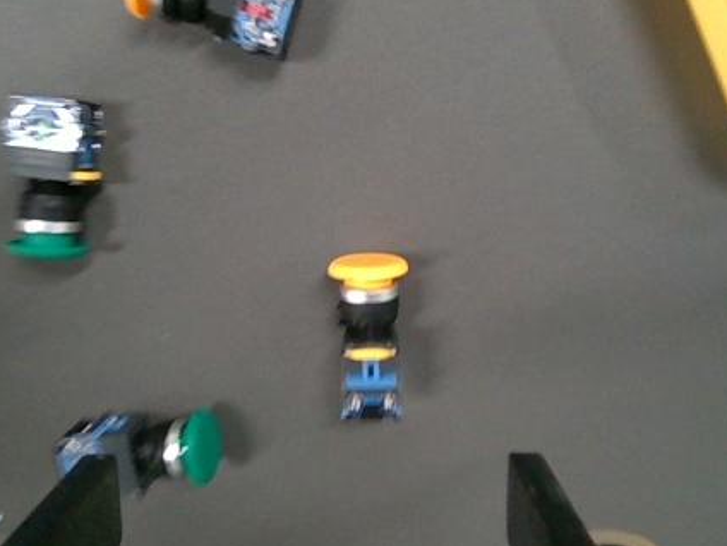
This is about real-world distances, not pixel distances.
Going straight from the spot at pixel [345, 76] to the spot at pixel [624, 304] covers 188 mm.
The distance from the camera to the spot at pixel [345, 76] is 329 mm.
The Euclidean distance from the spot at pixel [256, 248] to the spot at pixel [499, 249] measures 128 mm.
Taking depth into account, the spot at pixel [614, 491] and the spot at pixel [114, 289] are 299 mm apart.
